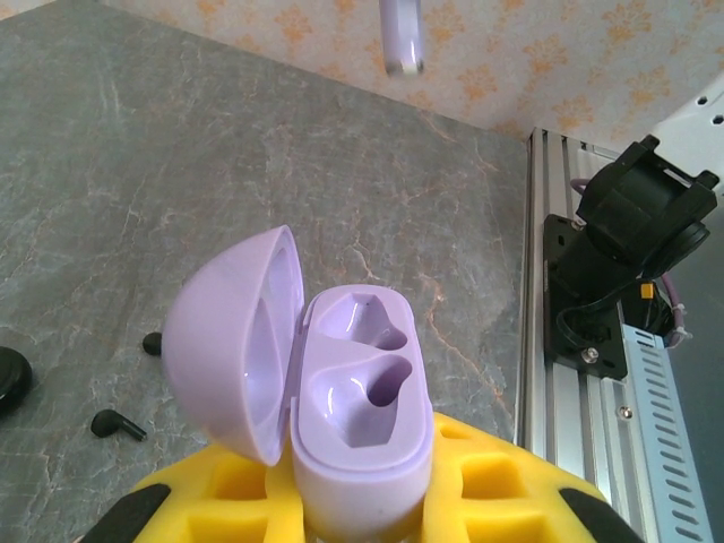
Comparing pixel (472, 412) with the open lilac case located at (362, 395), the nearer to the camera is the open lilac case located at (362, 395).
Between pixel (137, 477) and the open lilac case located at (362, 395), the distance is 25.2 cm.
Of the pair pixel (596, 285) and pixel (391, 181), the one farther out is pixel (391, 181).
